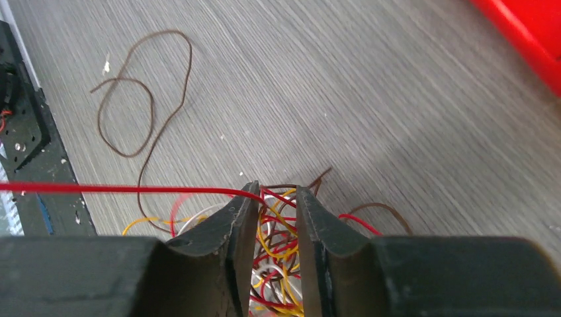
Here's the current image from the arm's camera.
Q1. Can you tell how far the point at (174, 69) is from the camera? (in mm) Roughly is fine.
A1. around 258 mm

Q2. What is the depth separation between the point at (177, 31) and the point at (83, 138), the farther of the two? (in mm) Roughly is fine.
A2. around 44 mm

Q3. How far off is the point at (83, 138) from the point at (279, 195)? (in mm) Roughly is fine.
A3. around 240 mm

